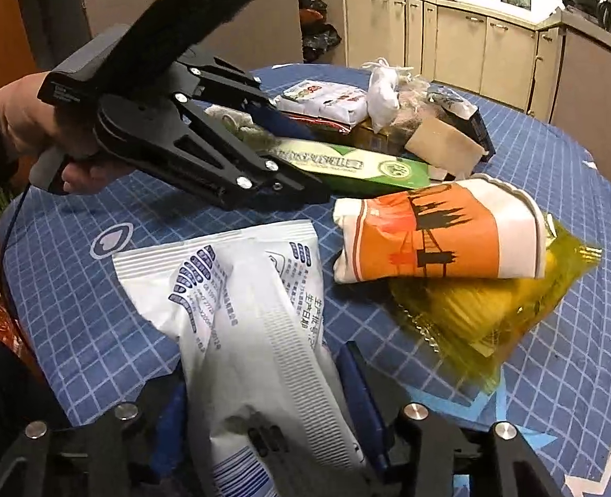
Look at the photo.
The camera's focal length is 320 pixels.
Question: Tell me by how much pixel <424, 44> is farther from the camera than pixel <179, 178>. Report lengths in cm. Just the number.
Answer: 164

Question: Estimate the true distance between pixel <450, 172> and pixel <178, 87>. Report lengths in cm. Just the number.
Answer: 19

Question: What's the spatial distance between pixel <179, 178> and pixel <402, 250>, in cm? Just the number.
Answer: 11

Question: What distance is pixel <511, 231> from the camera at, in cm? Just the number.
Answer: 12

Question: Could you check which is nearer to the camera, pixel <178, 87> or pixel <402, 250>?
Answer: pixel <402, 250>

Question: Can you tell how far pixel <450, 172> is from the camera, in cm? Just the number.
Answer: 22

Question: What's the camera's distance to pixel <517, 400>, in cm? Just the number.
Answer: 12

